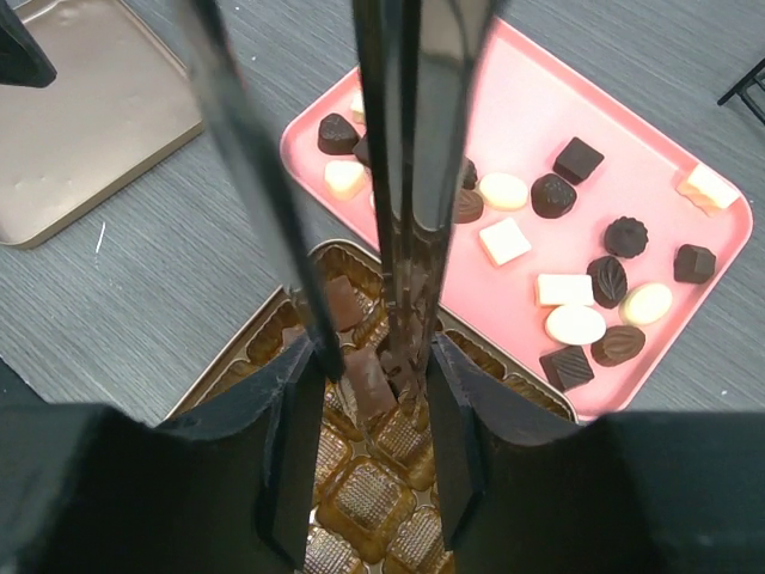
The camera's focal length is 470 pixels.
> The gridded box at (367, 505) won't move. To reach it, does the tray at (532, 104) go up or down in the image? Answer in JSON.
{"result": "down"}
> Is the tray at (532, 104) to the right of the gridded box at (367, 505) or to the left of it, in the image? Answer in JSON.
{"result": "right"}
> Is the gridded box at (367, 505) narrow enough to go between the gripper's fingers at their full opening of 2 centimeters? Answer in JSON.
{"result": false}
